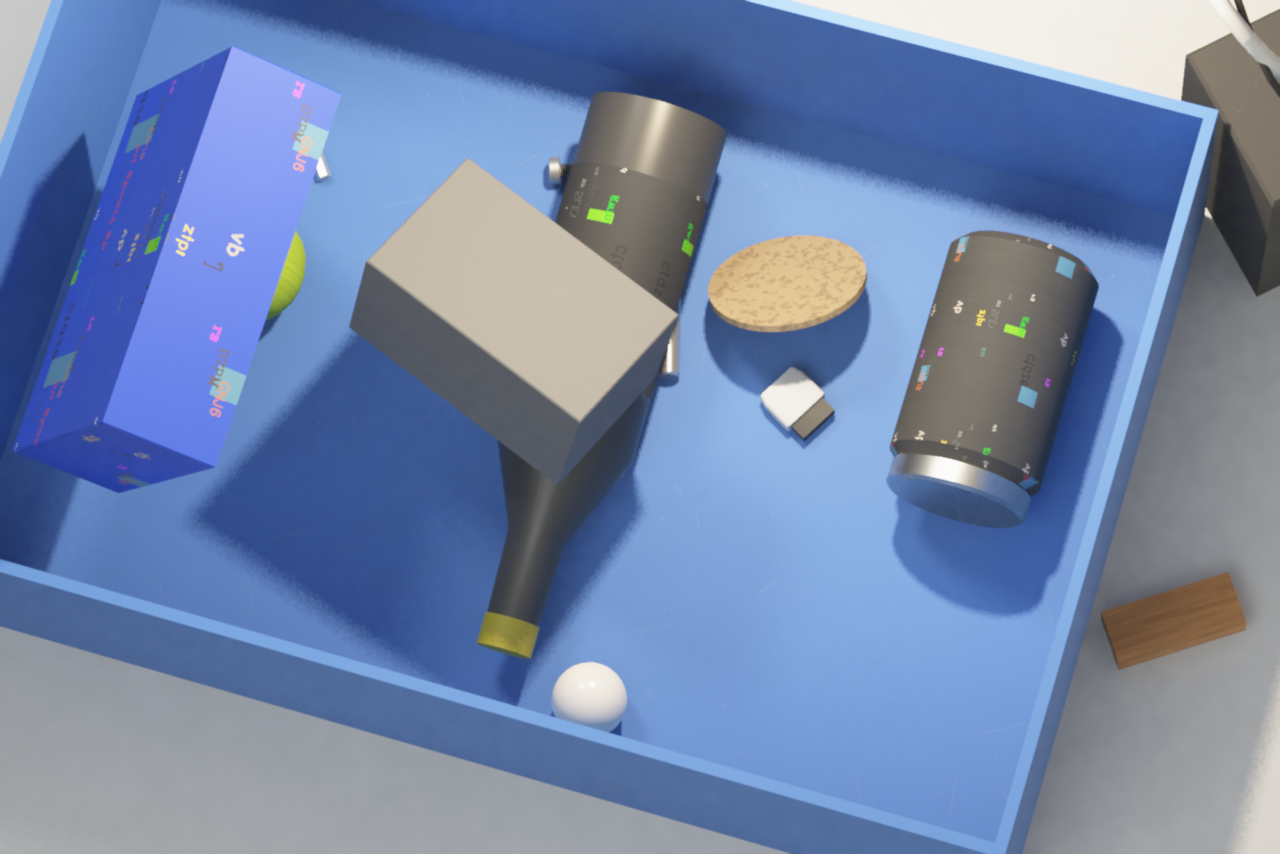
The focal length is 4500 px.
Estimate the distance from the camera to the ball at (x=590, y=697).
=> It's 236 centimeters away.
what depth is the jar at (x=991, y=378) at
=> Its depth is about 235 centimeters.
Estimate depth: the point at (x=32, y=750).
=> I'd say 242 centimeters.
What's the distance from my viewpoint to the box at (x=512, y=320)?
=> It's about 229 centimeters away.
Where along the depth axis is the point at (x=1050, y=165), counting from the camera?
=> 243 centimeters from the camera.
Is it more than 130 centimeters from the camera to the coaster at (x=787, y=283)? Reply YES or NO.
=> YES
